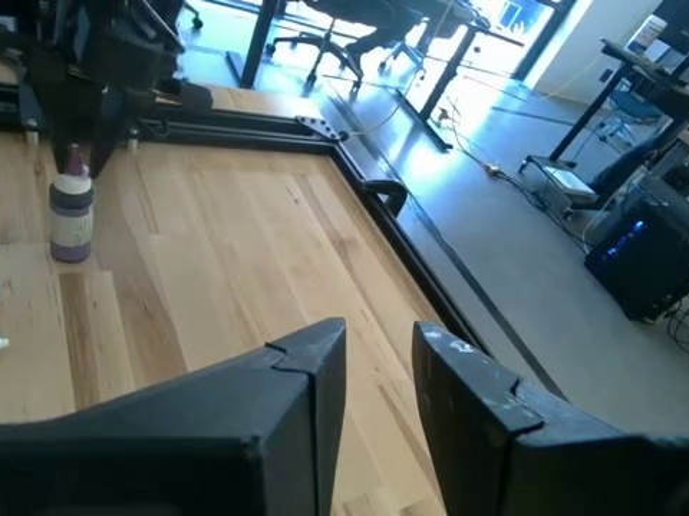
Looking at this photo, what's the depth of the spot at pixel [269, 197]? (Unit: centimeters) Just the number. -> 62.1
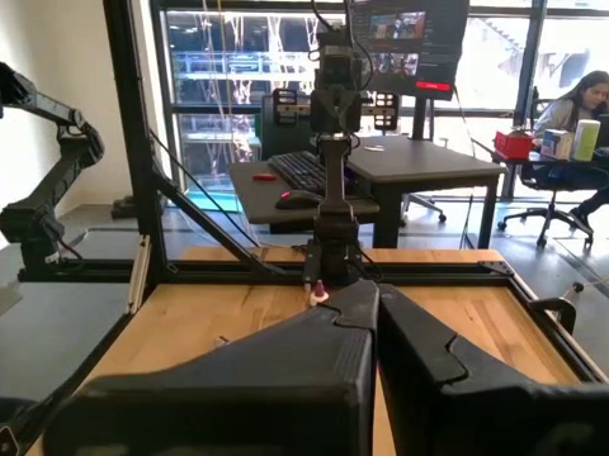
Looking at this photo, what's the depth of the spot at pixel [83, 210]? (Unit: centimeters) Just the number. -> 359.5
